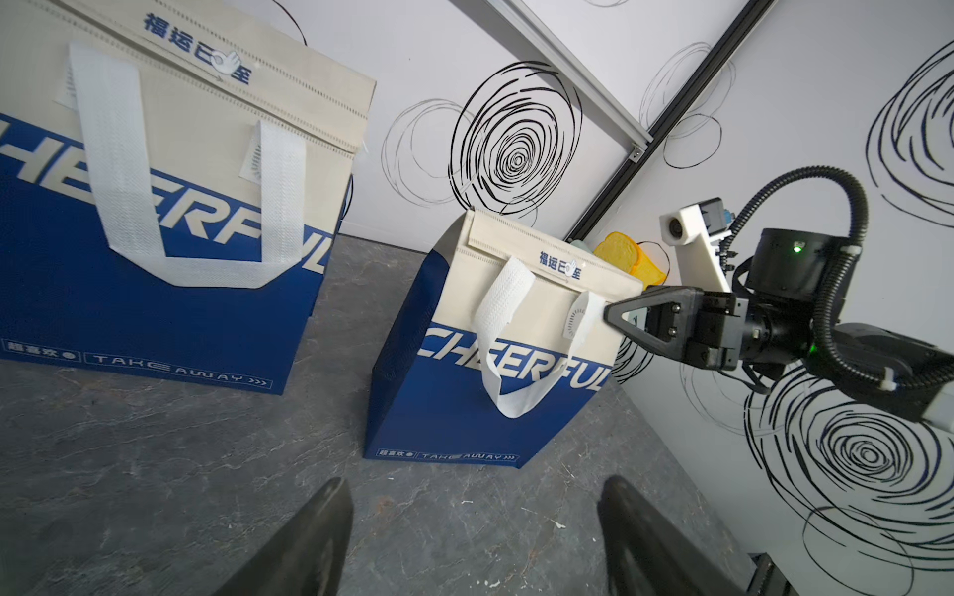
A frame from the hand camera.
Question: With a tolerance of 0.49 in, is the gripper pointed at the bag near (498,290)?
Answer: no

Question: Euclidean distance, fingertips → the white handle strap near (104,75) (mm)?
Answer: about 268 mm

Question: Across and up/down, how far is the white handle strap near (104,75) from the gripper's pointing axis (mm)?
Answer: 196 mm to the left / 109 mm up

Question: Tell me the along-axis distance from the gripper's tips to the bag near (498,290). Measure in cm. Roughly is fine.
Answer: about 17 cm

